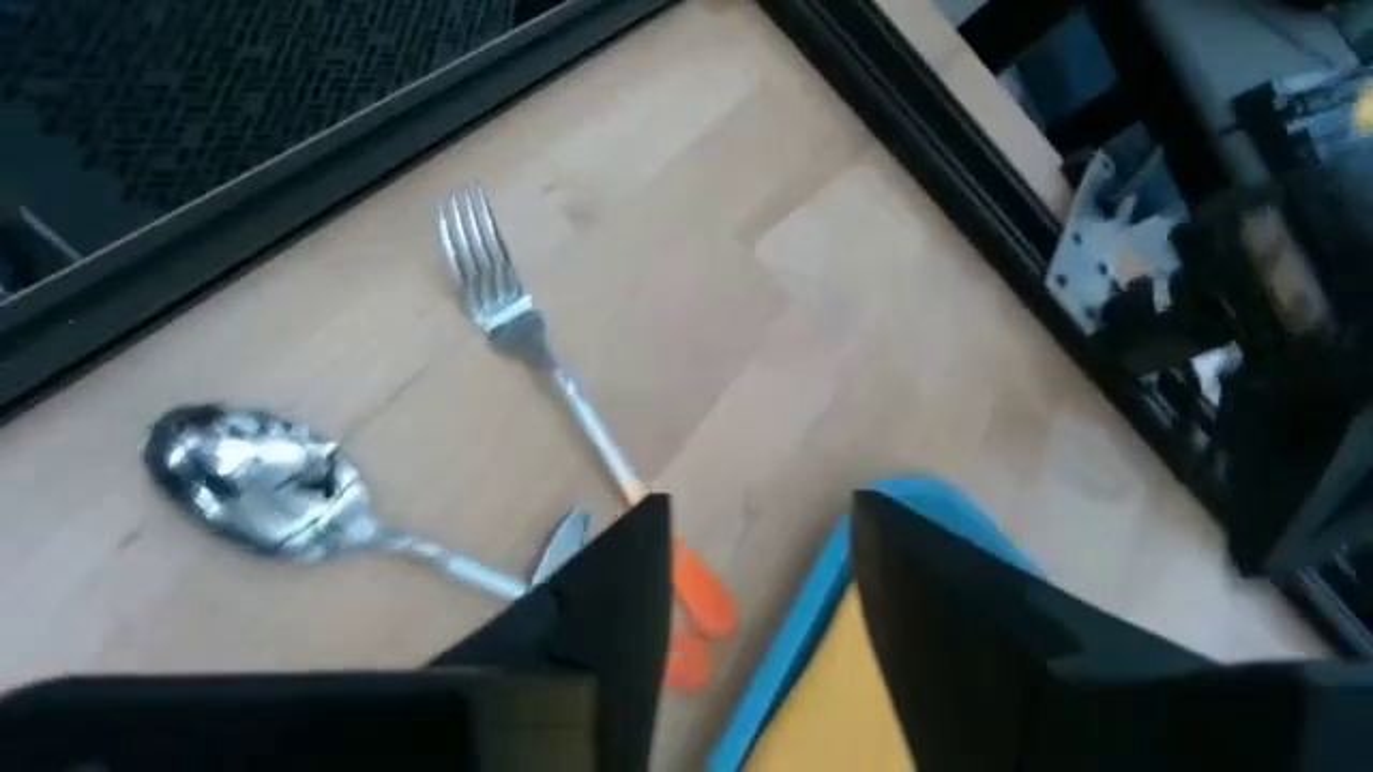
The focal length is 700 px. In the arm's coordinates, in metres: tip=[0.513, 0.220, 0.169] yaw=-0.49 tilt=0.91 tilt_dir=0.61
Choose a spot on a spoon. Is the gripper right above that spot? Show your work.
Spoon: pixel (260, 477)
Going straight down, the gripper lands at: (482, 619)
Error right in the image ~ -0.075 m
Error up in the image ~ 0.032 m
Image right, in the arm's axes = (cos(yaw), sin(yaw)) = (cos(-0.49), sin(-0.49)) = (0.882, -0.471)
Image up, in the arm's axes = (-sin(yaw), cos(yaw)) = (0.471, 0.882)
Move = error right * image right + error up * image up = -0.075 * (0.882, -0.471) + 0.032 * (0.471, 0.882) = (-0.051, 0.064) m
Goal = tip + move = (0.513, 0.220) + (-0.051, 0.064) = (0.462, 0.284) m
Length of the move = sqrt((-0.051)**2 + 0.064**2) = 0.082 m
Lined up (within 0.02 m)? 0.082 >= 0.02, so no
